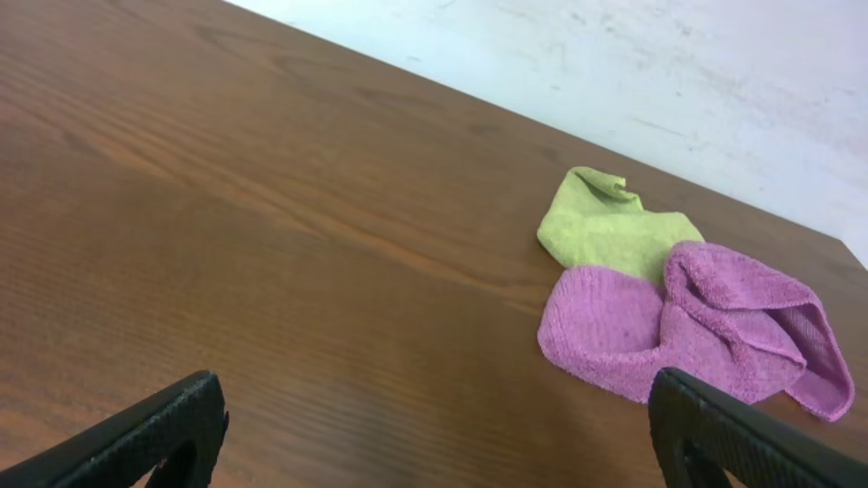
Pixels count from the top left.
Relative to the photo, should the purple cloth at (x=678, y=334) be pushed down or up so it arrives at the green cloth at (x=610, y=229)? up
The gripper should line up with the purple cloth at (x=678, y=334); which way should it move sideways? right
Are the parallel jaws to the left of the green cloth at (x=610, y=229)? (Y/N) Y
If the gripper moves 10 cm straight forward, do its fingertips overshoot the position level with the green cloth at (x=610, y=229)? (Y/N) N
